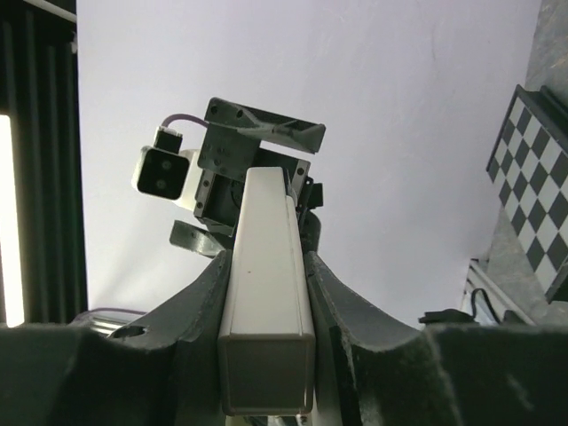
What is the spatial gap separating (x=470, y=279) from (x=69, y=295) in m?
2.79

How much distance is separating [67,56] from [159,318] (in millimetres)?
3138

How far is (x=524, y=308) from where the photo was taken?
1.932ft

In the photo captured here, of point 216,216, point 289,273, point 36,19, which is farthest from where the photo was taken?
point 36,19

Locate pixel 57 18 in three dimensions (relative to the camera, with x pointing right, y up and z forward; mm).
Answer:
(-1530, 1314, 2527)

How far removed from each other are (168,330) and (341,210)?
2.596 feet

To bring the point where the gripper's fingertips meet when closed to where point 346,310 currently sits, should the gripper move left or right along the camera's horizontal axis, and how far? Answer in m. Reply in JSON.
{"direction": "right", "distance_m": 0.020}

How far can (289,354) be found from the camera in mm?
94

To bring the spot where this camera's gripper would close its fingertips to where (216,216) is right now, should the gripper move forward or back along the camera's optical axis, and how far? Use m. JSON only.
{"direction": "forward", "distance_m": 0.194}

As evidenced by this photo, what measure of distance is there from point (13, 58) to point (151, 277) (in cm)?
215.6

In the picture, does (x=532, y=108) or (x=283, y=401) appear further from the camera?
(x=532, y=108)

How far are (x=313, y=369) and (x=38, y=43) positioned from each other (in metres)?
3.03

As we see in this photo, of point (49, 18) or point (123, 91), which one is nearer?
point (123, 91)

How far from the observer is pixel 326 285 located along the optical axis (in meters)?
0.10

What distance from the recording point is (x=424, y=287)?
858 mm

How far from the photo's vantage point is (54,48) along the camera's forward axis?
8.279ft

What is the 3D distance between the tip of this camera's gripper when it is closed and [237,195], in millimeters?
196

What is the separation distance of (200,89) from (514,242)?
2.241ft

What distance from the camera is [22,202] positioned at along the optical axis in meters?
2.37

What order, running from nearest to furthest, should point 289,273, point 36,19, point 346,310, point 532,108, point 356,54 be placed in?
point 346,310 → point 289,273 → point 532,108 → point 356,54 → point 36,19

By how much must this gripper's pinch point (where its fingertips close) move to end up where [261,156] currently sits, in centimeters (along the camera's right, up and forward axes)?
(-1.4, 6.5, 17.8)

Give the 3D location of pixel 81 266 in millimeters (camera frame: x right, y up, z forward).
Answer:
(-1516, -402, 2811)

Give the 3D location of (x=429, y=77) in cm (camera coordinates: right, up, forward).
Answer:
(28.8, 26.9, 76.9)

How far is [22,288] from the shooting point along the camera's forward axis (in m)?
2.40

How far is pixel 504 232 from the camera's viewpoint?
2.252 feet

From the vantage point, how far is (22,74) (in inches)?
91.26

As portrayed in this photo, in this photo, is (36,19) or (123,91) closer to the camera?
(123,91)
